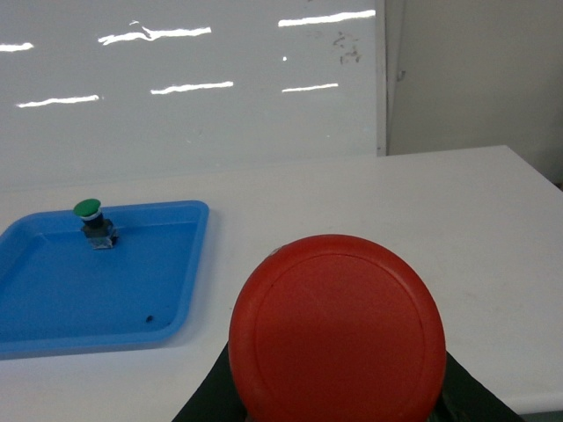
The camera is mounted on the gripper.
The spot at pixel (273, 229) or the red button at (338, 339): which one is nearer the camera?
red button at (338, 339)

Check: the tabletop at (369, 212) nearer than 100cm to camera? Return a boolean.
true

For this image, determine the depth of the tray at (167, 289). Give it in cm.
48

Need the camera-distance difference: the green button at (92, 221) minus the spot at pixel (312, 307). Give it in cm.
44

